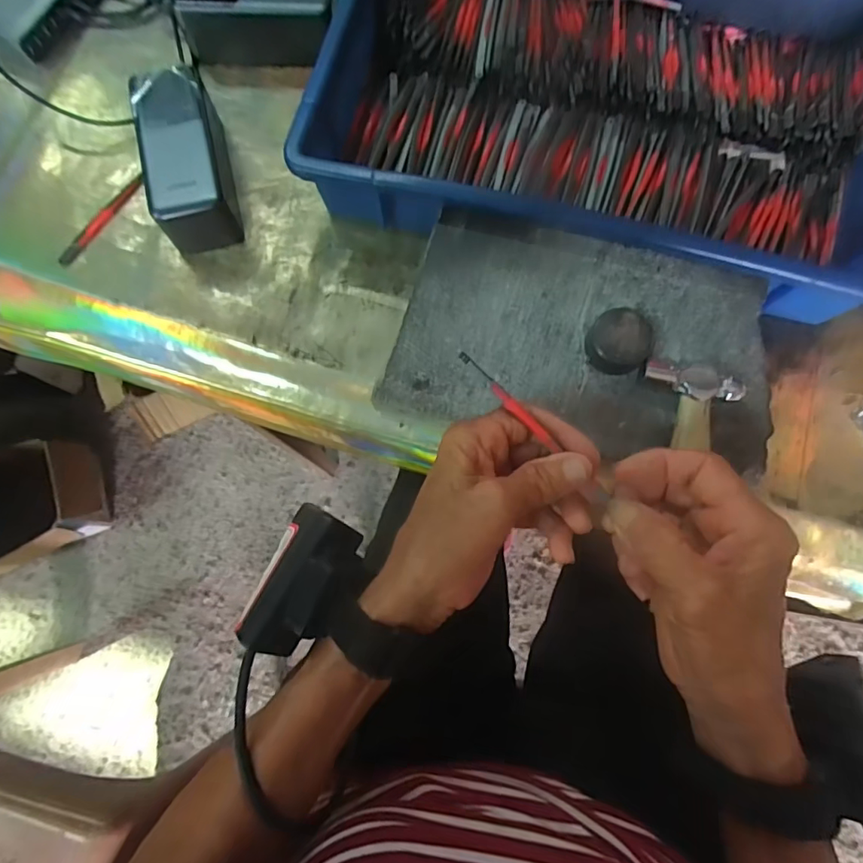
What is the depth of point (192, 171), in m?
0.38
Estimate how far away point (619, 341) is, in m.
0.32
